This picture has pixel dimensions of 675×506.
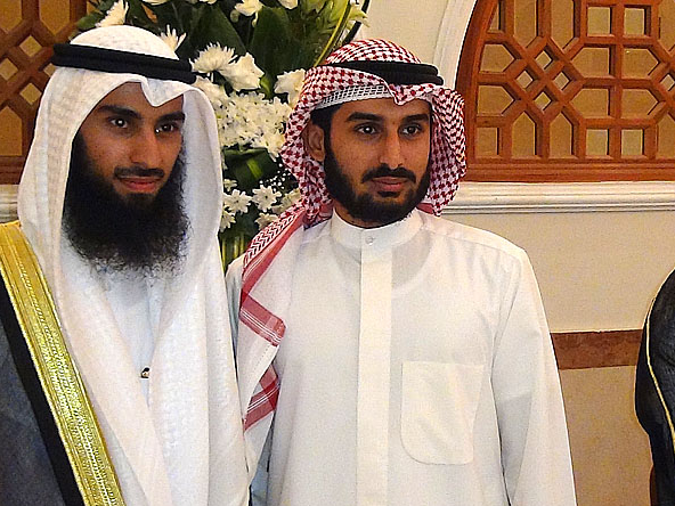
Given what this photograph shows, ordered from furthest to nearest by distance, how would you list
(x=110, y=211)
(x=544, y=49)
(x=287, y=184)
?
(x=544, y=49), (x=287, y=184), (x=110, y=211)

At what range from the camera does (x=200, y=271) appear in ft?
6.96

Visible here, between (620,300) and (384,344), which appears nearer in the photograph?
(384,344)

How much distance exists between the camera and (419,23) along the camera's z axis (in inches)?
152

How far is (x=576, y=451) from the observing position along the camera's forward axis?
418cm

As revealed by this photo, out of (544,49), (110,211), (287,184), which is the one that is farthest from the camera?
(544,49)

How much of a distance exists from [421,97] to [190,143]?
486mm

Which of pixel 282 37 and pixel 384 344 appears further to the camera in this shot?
pixel 282 37

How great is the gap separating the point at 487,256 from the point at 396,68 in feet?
1.42

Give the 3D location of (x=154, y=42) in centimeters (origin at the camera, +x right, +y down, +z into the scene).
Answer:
(-36, -42, 210)

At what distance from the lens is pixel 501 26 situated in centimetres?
408

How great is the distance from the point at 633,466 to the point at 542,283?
85cm

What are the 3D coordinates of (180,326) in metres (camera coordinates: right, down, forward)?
(-0.30, 0.14, 2.04)

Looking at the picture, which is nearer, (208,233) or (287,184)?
(208,233)

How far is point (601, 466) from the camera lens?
421cm

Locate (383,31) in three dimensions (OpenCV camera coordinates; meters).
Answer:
(0.17, -0.80, 3.83)

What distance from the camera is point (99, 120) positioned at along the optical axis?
2.02 meters

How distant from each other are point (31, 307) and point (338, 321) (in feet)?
2.02

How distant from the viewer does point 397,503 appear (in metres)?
2.09

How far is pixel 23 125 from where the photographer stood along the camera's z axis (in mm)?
3671

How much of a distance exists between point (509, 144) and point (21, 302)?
8.44 ft

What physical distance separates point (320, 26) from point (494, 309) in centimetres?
94

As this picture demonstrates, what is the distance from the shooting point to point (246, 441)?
2.19m
